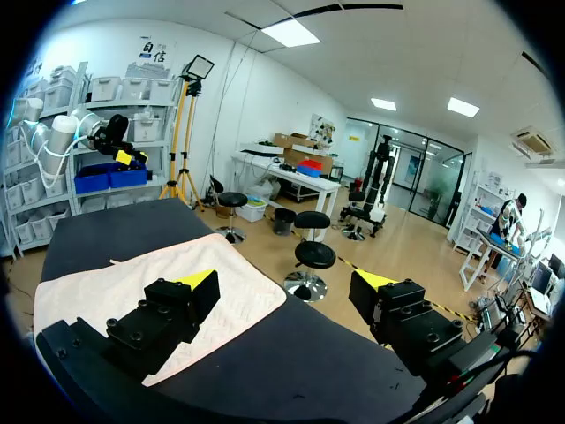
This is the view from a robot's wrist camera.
Which one's nearer, the point at column 214, row 307 or the point at column 273, row 113?
=> The point at column 214, row 307.
Can you tell me whether the point at column 227, row 159 or the point at column 434, row 153 is closer to the camera?
=> The point at column 227, row 159.
Is it more than 7m from the camera to the point at column 426, row 131? True or false?
=> False.
Depth estimate for the point at column 289, row 352, please. In meters, please.
=> About 0.28m.
How far does the camera sit from the point at column 294, row 193? In meters, please.
=> About 3.05m.
How far do you reckon the point at column 227, row 159 is from the point at column 273, row 113? In meters, please.
=> About 1.05m.
I'm wondering how far the point at column 294, row 193 is from the point at column 434, row 153. In meters, please.
=> About 3.26m.
